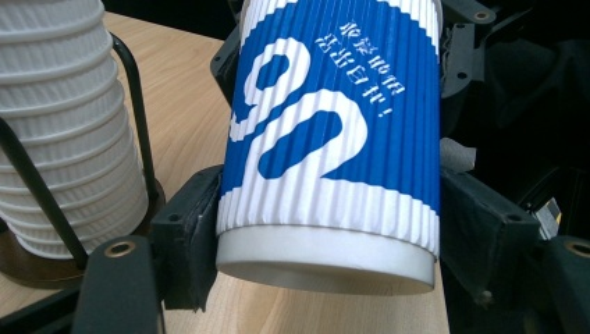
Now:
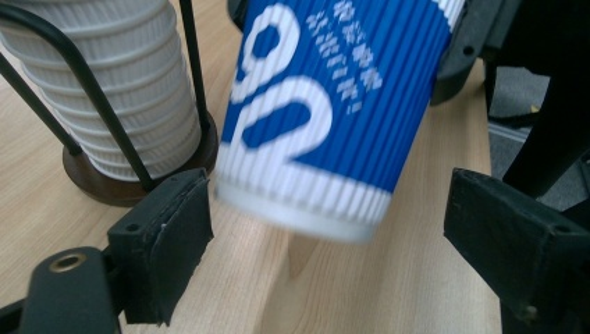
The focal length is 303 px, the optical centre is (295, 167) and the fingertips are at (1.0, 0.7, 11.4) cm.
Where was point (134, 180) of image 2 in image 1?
[67, 257]
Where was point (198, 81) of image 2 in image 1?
[146, 150]
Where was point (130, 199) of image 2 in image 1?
[58, 280]
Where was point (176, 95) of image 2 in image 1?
[120, 167]
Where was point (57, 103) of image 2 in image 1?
out of view
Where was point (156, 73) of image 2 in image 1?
[98, 148]
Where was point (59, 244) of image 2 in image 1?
out of view
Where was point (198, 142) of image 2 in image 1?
[144, 212]
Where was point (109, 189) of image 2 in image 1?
[35, 270]
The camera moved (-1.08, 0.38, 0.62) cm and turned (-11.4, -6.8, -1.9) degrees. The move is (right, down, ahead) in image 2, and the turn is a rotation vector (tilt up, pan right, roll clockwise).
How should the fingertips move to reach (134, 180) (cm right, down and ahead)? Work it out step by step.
Match in image 1: (67, 257)
Lens distortion: small, but the parallax is too slight for a reliable depth
Depth ~ 20.2 cm
Right of the camera = (x - centre x) * depth / focal length = (134 - 295) * 20.2 / 303 = -10.7 cm
Down from the camera = (y - centre y) * depth / focal length = (180 - 167) * 20.2 / 303 = 0.9 cm
Offset = (right, down, depth) - fingertips = (-10.7, 0.9, 20.2) - (1.0, 0.7, 11.4) = (-11.7, 0.2, 8.8) cm
Is that point where the fingertips would close? no
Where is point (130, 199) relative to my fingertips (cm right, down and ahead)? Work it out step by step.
Match in image 1: (58, 280)
Lens distortion: small, but the parallax is too slight for a reliable depth
Depth ~ 19.9 cm
Right of the camera ~ -11.0 cm
Down from the camera ~ 2.1 cm
Offset = (right, down, depth) - fingertips = (-11.0, 2.1, 19.9) - (1.0, 0.7, 11.4) = (-12.0, 1.4, 8.5) cm
Is that point where the fingertips would close? no
